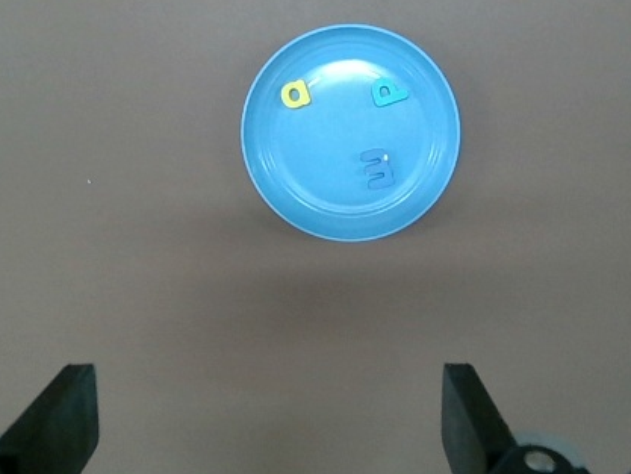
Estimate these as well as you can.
Tell me how to nudge the arm so it's aiming right at the blue plate located at x=350, y=129.
(A) left: 48mm and up: 52mm
(B) left: 48mm and down: 52mm
(C) right: 48mm and up: 52mm
(D) right: 48mm and down: 52mm
C
How far past the fingertips, in the pointing direction, is the blue plate located at x=350, y=129?
(A) 213mm
(B) 711mm
(C) 389mm
(D) 117mm
C
